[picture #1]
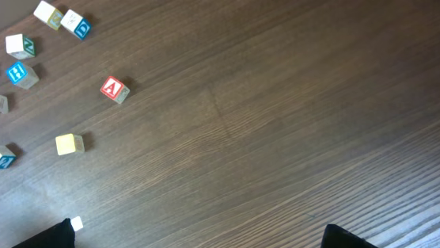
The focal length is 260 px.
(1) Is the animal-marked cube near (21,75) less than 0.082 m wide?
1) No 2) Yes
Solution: 2
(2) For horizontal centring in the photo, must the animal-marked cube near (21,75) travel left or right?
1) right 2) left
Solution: 1
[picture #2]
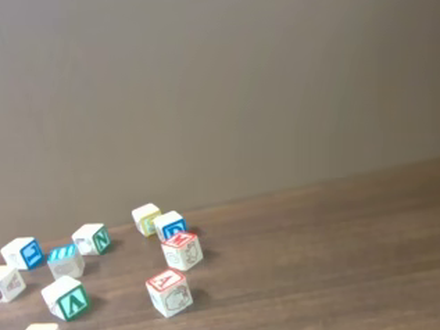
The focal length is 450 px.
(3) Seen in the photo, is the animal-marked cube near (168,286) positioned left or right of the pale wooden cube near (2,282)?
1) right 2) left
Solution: 1
